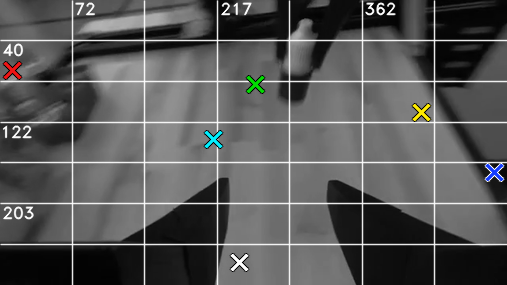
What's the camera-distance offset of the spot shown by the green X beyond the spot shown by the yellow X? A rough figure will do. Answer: 86 mm
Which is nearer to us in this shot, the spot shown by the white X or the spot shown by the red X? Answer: the spot shown by the white X
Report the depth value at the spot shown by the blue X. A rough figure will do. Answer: 313 mm
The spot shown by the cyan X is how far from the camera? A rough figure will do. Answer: 405 mm
